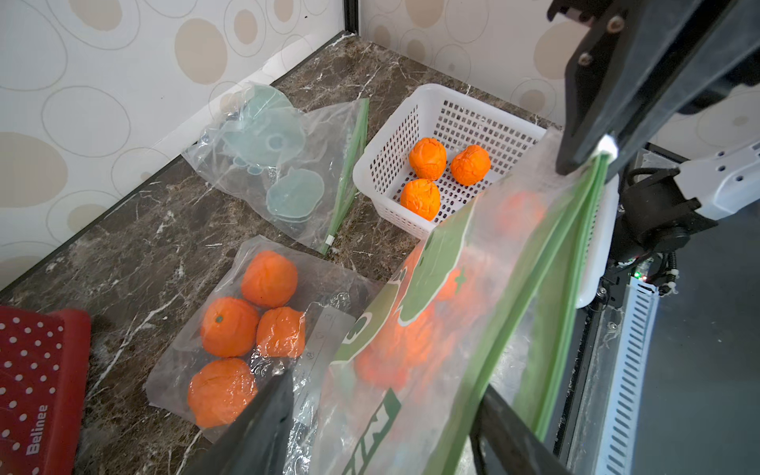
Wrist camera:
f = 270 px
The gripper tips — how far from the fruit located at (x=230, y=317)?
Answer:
About 30.0cm
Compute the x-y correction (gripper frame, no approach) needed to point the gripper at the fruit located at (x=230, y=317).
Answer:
18.1cm left, 14.5cm down
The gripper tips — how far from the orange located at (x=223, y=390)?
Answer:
About 29.1cm
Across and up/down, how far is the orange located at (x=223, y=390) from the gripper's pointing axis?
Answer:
17.4cm left, 19.2cm down
